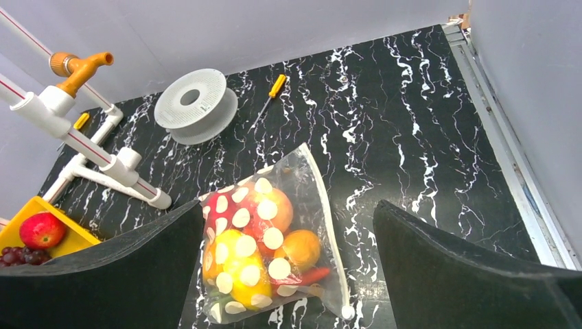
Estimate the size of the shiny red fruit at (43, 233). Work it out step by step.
Real size ~ 8.1 cm
Opposite edges: (28, 218), (55, 245)
Size in the image = sqrt((55 - 28)**2 + (245 - 218)**2) = 38 px
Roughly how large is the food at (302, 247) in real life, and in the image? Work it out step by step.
Real size ~ 5.4 cm
Opposite edges: (291, 232), (314, 263)
Size in the image = sqrt((314 - 291)**2 + (263 - 232)**2) = 39 px
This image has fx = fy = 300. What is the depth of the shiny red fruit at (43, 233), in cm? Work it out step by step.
Distance = focal length * real size / size in the image = 300 * 8.1 / 38 = 63.9 cm
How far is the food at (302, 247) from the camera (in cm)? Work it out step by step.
Distance = focal length * real size / size in the image = 300 * 5.4 / 39 = 41.5 cm
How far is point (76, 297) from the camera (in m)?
0.061
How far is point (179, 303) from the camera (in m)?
0.117
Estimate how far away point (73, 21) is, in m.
0.729
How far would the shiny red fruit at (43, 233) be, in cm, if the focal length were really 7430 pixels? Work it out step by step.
Distance = focal length * real size / size in the image = 7430 * 8.1 / 38 = 1583.8 cm
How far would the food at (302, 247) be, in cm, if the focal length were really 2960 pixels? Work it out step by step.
Distance = focal length * real size / size in the image = 2960 * 5.4 / 39 = 409.8 cm
